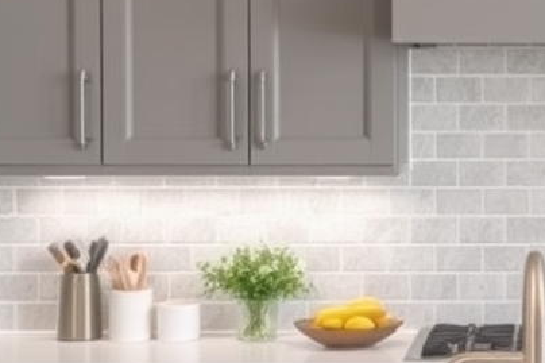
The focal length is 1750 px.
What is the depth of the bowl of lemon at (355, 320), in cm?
451.2
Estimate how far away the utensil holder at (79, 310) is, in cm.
470.7
